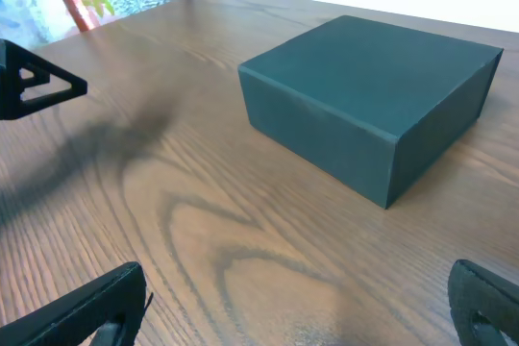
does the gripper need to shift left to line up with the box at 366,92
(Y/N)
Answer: N
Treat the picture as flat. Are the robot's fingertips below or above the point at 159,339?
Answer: above
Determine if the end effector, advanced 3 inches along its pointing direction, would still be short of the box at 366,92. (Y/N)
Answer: Y
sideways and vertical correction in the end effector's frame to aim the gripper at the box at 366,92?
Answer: right: 2.5 inches, up: 0.8 inches
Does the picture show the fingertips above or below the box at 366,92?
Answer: below
